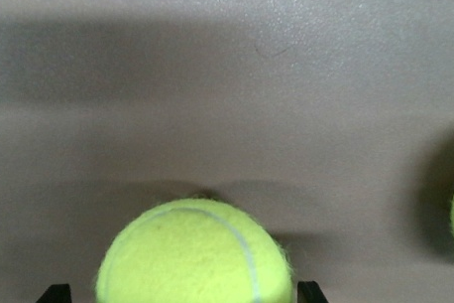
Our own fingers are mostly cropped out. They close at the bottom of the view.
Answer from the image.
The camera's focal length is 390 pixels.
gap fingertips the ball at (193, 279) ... 5.4 cm
